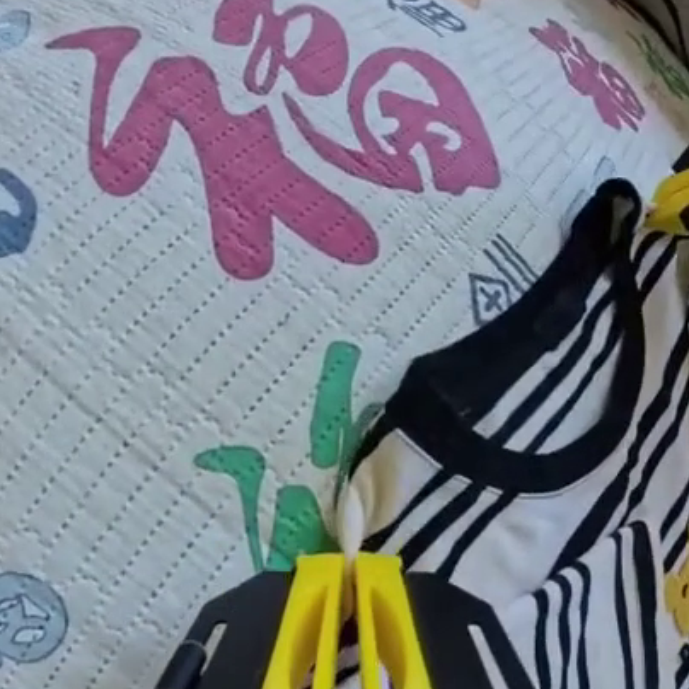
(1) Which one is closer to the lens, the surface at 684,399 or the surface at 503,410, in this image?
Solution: the surface at 503,410
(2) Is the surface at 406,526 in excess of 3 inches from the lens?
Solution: yes
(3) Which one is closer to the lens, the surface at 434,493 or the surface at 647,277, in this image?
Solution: the surface at 434,493
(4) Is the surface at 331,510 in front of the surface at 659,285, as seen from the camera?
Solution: yes
